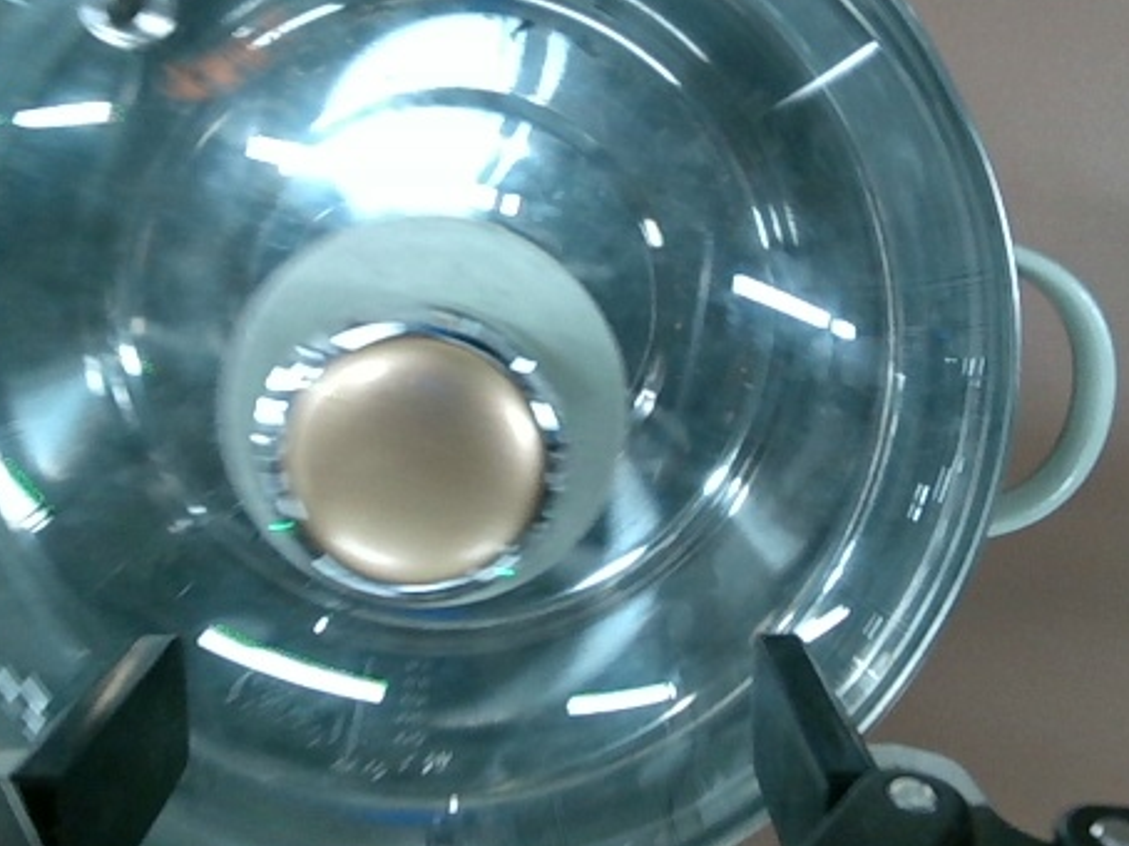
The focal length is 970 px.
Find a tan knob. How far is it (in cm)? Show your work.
Pixel: (419, 461)
Endpoints: (302, 511), (531, 409)
Apparent size = sqrt((531 - 302)^2 + (511 - 409)^2) = 251 px
Physical size: about 3.7 cm
Distance from the camera = focal length * physical size / apparent size = 970 * 3.7 / 251 = 14.3 cm
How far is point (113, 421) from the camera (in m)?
0.222
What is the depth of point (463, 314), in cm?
14.7
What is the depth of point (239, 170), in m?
0.215
